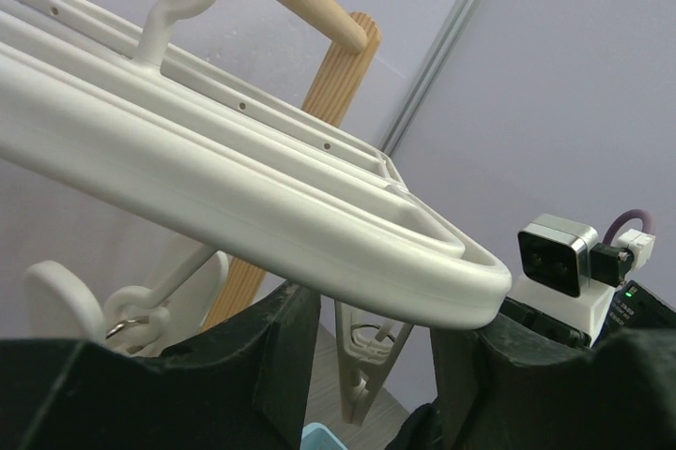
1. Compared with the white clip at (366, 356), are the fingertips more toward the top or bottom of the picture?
top
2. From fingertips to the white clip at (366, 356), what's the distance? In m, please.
0.037
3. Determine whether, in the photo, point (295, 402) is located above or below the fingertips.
below
